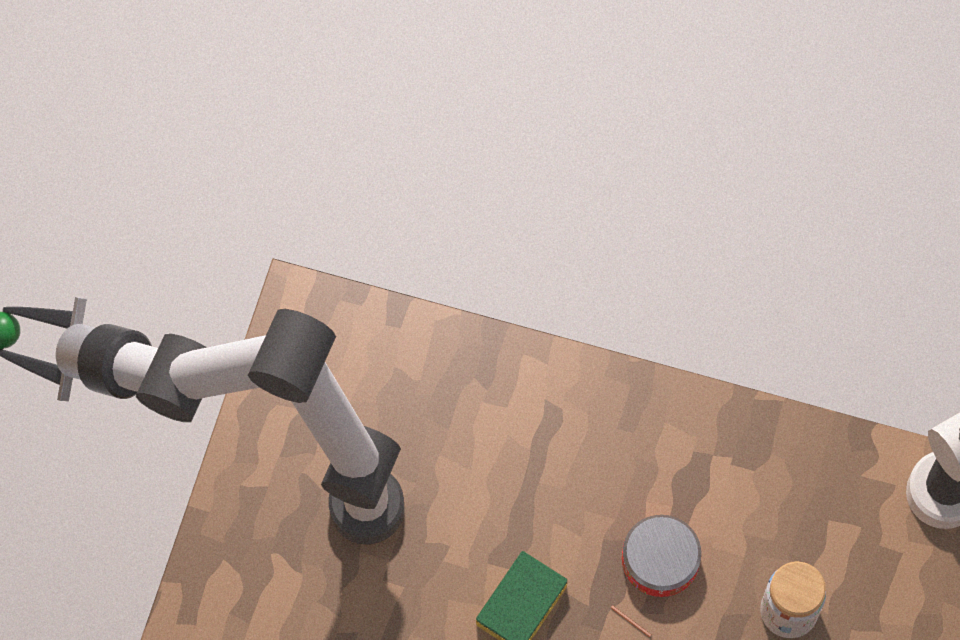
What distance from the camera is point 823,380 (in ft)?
12.746

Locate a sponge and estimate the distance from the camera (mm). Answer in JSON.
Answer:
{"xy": [521, 600], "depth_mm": 2871}

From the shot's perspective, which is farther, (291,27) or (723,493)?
(291,27)

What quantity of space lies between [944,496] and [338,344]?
2.269 feet

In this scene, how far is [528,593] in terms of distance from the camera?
287.3 centimetres

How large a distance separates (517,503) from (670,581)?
19.4 centimetres

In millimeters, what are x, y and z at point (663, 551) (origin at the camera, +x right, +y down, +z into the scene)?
(198, 250, 2881)

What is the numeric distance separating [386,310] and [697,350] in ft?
3.220

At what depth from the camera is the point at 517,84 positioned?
4.057m

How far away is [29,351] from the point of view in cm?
390.5

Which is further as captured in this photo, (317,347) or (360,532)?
(360,532)

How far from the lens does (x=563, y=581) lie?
287.8cm

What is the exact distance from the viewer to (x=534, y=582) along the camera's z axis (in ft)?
9.441

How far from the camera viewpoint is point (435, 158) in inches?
158.01

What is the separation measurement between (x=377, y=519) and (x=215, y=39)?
1.387 metres

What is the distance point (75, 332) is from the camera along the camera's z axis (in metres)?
2.752

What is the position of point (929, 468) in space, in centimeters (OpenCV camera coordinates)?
(49.1, 16.2, 291.3)

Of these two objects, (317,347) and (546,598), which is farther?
(546,598)
